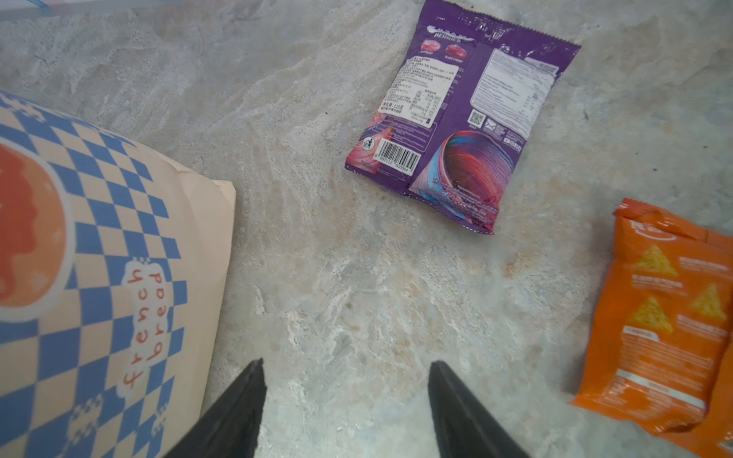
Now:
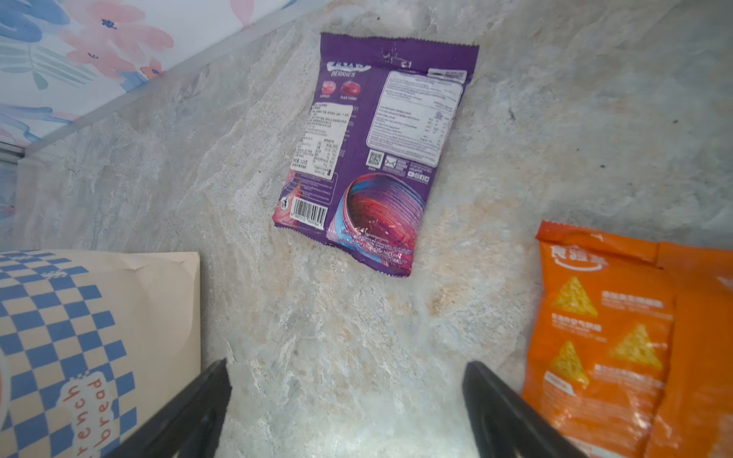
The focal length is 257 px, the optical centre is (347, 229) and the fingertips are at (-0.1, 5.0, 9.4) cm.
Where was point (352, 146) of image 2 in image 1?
[455, 102]
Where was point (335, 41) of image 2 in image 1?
[442, 7]
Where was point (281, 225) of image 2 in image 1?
[354, 168]
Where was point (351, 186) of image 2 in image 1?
[450, 138]
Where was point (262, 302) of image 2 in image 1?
[312, 249]
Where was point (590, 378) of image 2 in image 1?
[673, 327]
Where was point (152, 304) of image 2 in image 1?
[196, 216]
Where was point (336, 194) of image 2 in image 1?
[433, 143]
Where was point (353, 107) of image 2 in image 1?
[459, 68]
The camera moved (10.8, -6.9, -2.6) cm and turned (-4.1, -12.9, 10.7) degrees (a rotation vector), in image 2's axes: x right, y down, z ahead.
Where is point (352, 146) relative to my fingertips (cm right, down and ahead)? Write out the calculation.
Match in image 1: (455, 102)
Lens distortion: small
Corrected for the turn = (455, 102) rotated by (4.1, 12.9, -10.7) degrees = (505, 33)
Parallax in x = 505 - 352 = 153 px
Pixels from centre = 505 - 347 = 158 px
Depth = (focal length * move right - pixels from centre * move ahead) / parallax = (257 * 10.8 - 158 * (-2.6)) / 153 = (2775.6 - (-410.8)) / 153 = 3186.4 / 153 = 20.8 cm
Right of the camera ≈ 0.4 cm
Down from the camera ≈ -6.3 cm
Offset = (right, down, depth) - fingertips = (0.4, -6.3, 20.8) - (-0.1, 5.0, 9.4) = (0.5, -11.3, 11.4) cm
If I closed now, would that point be between the fingertips? no
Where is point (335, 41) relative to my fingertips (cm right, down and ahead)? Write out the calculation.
Match in image 1: (442, 7)
Lens distortion: small
Corrected for the turn = (442, 7) rotated by (4.1, 12.9, -10.7) degrees = (470, -76)
Parallax in x = 470 - 335 = 135 px
Pixels from centre = 470 - 347 = 123 px
Depth = (focal length * move right - pixels from centre * move ahead) / parallax = (257 * 10.8 - 123 * (-2.6)) / 135 = (2775.6 - (-319.8)) / 135 = 3095.4 / 135 = 22.9 cm
Right of the camera ≈ -1.0 cm
Down from the camera ≈ -15.7 cm
Offset = (right, down, depth) - fingertips = (-1.0, -15.7, 22.9) - (-0.1, 5.0, 9.4) = (-0.9, -20.7, 13.5) cm
If I closed now, would that point be between the fingertips? no
